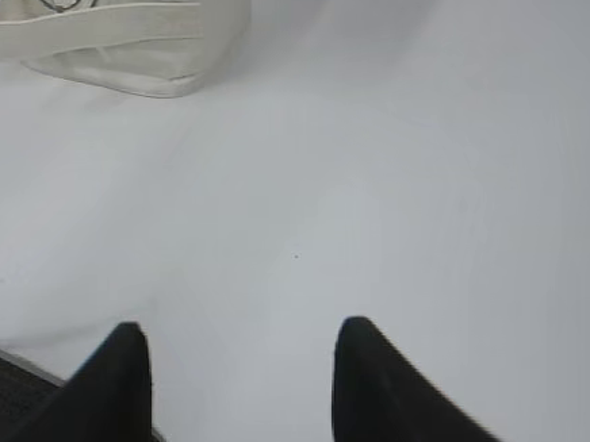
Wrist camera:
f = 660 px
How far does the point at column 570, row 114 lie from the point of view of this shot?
0.460 metres
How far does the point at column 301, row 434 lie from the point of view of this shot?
0.327 metres
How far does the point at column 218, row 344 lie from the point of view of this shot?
0.357 metres
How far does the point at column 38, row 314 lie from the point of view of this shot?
0.370 metres
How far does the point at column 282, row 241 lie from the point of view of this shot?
0.399 metres
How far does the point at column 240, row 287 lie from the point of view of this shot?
0.379 metres
